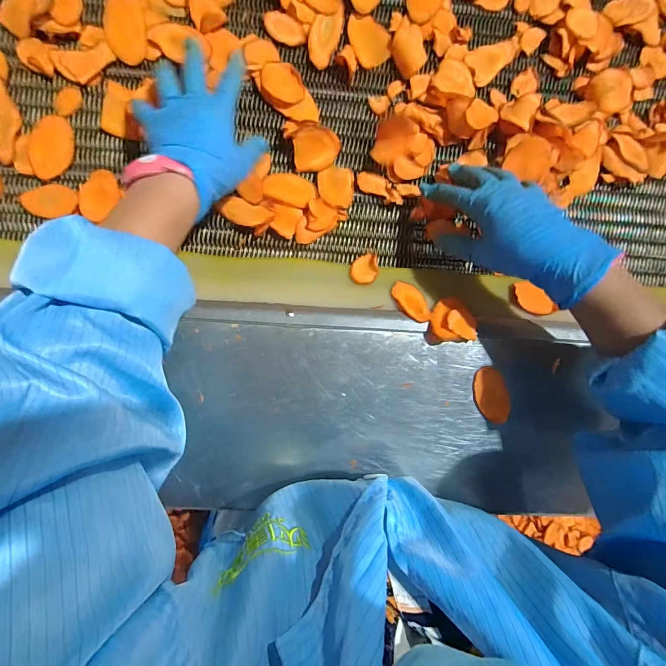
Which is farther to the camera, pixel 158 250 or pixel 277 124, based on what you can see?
pixel 277 124

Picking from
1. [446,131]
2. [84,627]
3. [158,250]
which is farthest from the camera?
[446,131]

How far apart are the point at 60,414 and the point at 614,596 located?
0.342 meters

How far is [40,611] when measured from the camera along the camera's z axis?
0.146m

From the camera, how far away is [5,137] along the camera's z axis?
1.253ft

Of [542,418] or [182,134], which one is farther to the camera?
[542,418]

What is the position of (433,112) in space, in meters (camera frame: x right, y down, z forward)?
(0.117, -0.256, 0.422)

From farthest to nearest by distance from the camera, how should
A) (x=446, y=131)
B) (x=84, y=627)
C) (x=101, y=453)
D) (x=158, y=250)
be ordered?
(x=446, y=131), (x=158, y=250), (x=101, y=453), (x=84, y=627)

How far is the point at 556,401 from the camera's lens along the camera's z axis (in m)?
0.385

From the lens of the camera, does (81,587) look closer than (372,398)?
Yes

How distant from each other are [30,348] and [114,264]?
0.217 ft

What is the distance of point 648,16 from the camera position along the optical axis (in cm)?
43.3

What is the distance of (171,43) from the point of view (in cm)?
38.9

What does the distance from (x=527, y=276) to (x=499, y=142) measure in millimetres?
219

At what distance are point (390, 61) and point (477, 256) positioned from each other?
0.885ft

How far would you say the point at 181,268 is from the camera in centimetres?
26.9

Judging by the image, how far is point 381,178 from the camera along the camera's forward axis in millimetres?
419

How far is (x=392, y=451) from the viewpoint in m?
0.362

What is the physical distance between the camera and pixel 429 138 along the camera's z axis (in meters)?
0.412

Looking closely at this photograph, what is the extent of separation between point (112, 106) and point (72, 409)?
35.4 centimetres

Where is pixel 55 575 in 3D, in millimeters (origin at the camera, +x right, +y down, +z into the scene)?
(-119, 104, 156)

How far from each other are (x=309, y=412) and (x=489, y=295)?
0.235 m

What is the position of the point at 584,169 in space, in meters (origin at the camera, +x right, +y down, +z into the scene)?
(0.295, -0.192, 0.427)
